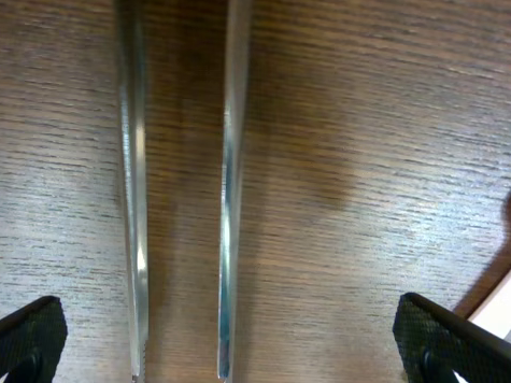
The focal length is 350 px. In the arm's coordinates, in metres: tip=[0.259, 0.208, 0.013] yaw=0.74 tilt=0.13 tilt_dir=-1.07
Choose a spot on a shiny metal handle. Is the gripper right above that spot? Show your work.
Shiny metal handle: pixel (229, 147)
Where the gripper would land: (232, 252)
Gap right in the picture ~ -0.001 m
Gap up in the picture ~ 0.037 m
Picture right, in the arm's axes = (cos(yaw), sin(yaw)) = (cos(0.74), sin(0.74)) = (0.738, 0.674)
Picture up, in the arm's axes = (-sin(yaw), cos(yaw)) = (-0.674, 0.738)
Move = gap right * picture right + gap up * picture up = -0.001 * (0.738, 0.674) + 0.037 * (-0.674, 0.738) = (-0.026, 0.027) m
New position = tip + move = (0.259, 0.208) + (-0.026, 0.027) = (0.233, 0.235) m
Distance to move = sqrt((-0.026)**2 + 0.027**2) = 0.037 m
Lined up (within 0.02 m)? 0.037 >= 0.02, so no
